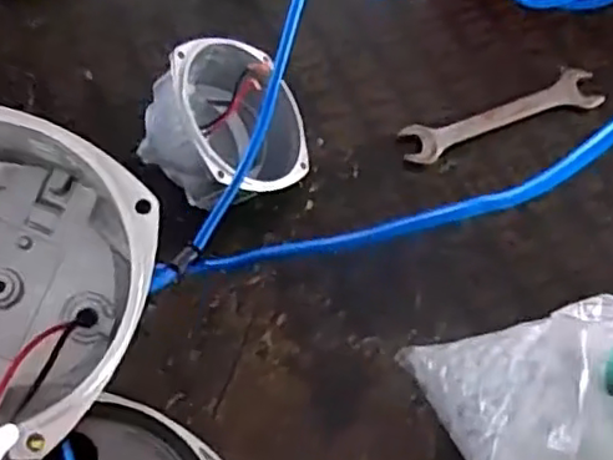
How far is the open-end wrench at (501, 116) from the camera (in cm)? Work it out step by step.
Edges: (403, 159), (597, 93)
True span across the line of sight ≈ 19.6 cm
Span in pixels = √((597 - 403)² + (159 - 93)²) = 205 px
Focal length ≈ 770 px
Depth = focal length · true span / span in pixels = 770 · 19.6 / 205 = 73.6 cm
